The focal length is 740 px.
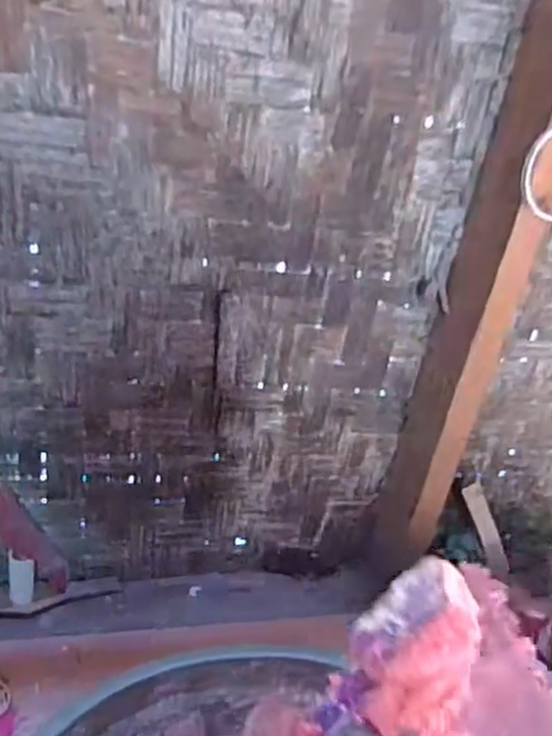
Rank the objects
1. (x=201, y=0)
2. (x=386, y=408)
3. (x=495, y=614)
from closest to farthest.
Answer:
1. (x=495, y=614)
2. (x=201, y=0)
3. (x=386, y=408)

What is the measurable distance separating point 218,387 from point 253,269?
14.6cm

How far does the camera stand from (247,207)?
86.8 centimetres

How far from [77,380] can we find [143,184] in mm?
233

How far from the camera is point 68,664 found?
0.761 metres

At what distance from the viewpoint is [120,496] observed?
38.58 inches

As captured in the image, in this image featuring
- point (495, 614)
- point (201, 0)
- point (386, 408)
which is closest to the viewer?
point (495, 614)

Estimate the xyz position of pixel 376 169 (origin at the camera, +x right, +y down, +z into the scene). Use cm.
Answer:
(10.5, -20.0, 89.2)

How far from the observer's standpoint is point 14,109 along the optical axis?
2.513 ft

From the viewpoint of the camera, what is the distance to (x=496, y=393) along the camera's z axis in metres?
1.062

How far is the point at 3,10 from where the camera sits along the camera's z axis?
28.77 inches

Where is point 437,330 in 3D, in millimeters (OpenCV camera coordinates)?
(197, -36, 977)

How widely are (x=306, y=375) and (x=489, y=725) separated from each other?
25.21 inches

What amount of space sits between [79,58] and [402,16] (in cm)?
31.1

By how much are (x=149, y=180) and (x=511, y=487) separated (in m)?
0.704

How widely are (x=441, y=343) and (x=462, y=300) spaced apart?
0.060 m

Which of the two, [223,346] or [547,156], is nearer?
[547,156]

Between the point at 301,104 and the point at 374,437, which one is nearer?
the point at 301,104

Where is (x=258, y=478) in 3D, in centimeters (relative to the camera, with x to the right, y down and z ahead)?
(-2.5, 15.7, 103.1)

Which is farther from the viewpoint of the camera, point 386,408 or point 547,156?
point 386,408

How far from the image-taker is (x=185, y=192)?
84.4 centimetres

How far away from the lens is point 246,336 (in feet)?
3.074

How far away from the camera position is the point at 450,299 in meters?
0.953
